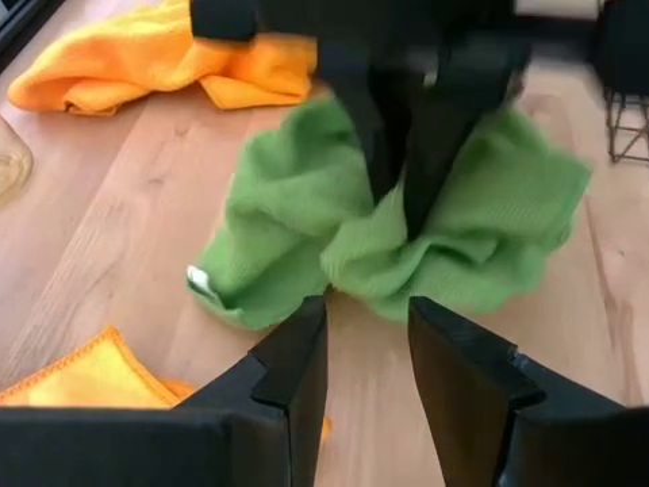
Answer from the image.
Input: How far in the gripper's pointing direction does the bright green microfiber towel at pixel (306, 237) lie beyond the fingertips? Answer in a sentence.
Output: The fingertips would draw level with the bright green microfiber towel after a forward move of 9.7 cm.
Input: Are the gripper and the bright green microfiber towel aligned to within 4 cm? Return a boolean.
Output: True
